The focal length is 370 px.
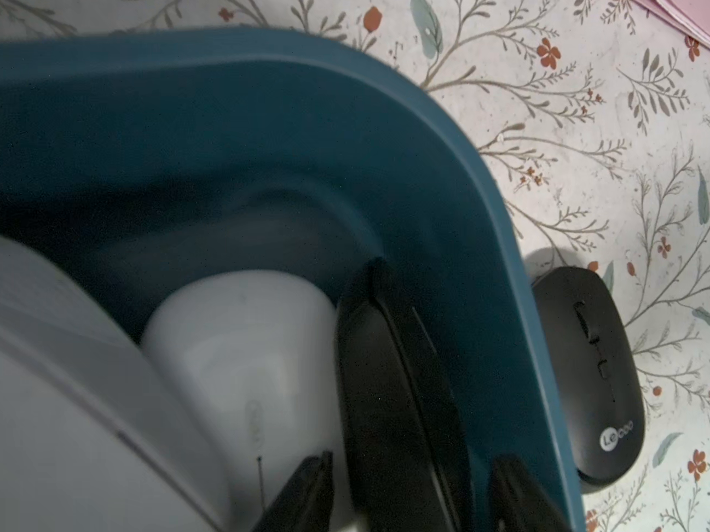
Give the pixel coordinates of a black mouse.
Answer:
(397, 405)

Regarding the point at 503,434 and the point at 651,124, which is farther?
the point at 651,124

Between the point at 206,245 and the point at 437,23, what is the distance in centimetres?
12.3

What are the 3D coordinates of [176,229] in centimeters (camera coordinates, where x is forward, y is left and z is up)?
(11.9, 5.2, 1.0)

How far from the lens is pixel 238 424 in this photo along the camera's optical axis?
0.092 metres

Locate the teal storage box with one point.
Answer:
[220,107]

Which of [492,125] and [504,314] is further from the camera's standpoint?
[492,125]

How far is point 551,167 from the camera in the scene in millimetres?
168

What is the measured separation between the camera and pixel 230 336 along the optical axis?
0.310 ft

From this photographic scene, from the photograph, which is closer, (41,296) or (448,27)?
(41,296)

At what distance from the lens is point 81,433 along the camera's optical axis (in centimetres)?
7.2

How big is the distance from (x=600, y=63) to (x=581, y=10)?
0.027 m

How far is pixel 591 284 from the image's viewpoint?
151mm

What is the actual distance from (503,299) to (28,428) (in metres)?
0.090

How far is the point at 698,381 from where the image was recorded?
204 mm

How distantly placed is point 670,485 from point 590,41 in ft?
0.795

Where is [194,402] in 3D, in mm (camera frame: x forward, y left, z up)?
(90, 36, -29)

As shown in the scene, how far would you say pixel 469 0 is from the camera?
0.507 ft

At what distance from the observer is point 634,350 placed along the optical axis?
0.607 ft
